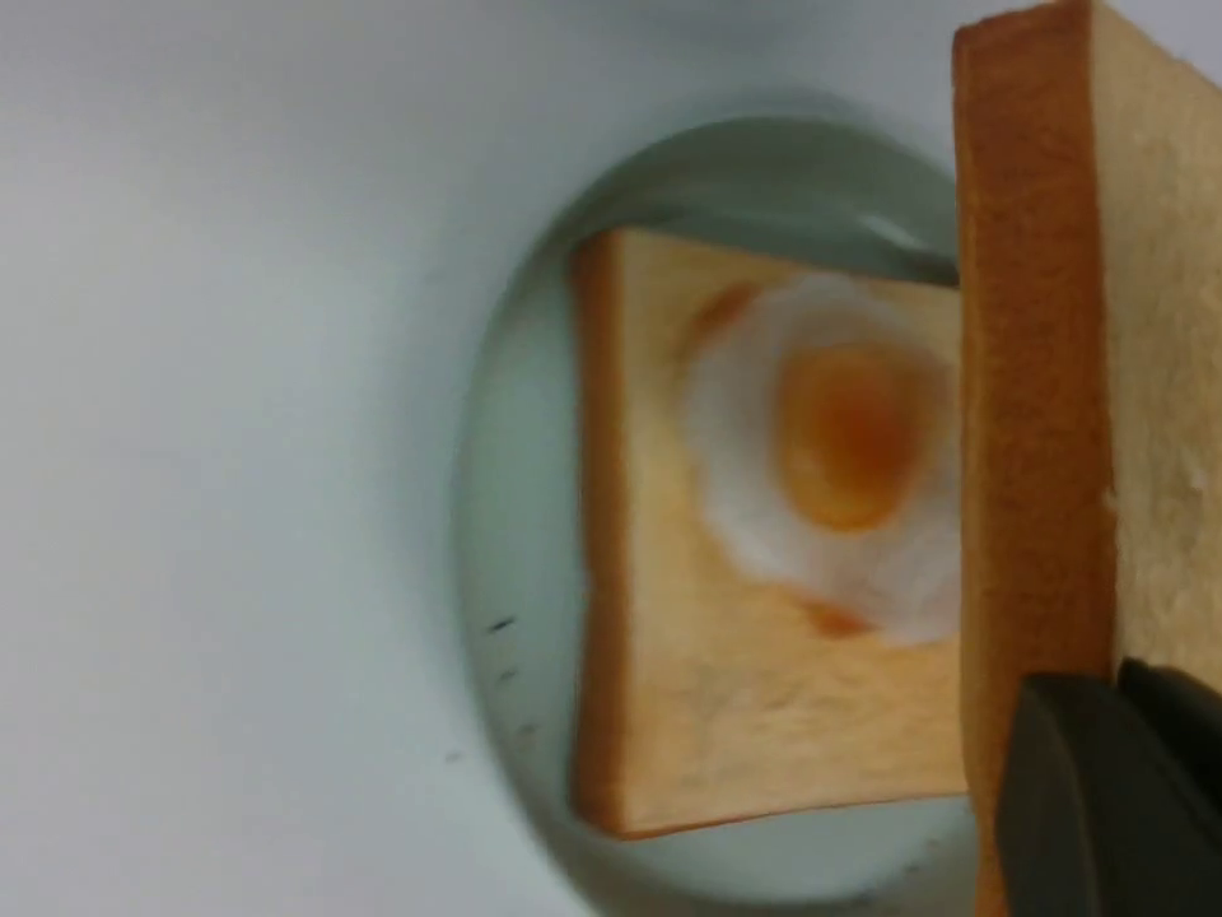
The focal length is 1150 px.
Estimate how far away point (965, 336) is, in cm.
13.4
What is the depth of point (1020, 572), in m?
0.12
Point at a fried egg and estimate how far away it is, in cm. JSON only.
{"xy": [821, 431], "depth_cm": 23.6}
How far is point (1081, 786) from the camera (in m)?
0.10
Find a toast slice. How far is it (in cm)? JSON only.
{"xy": [759, 715], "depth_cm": 22.9}
